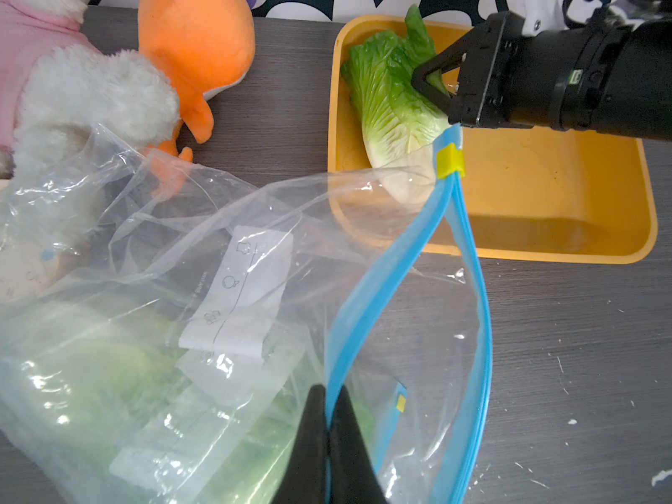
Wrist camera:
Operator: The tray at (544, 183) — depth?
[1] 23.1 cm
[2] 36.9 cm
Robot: 2
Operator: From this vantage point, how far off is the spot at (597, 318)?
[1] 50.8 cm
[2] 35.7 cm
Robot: 2
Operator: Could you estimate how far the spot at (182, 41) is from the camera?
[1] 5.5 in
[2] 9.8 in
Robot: 2
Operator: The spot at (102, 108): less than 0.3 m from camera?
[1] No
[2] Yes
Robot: 2
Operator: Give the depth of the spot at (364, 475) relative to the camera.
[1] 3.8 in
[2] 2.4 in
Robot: 2
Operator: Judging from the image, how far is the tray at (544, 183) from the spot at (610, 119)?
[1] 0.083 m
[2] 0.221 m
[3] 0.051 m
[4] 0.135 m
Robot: 2
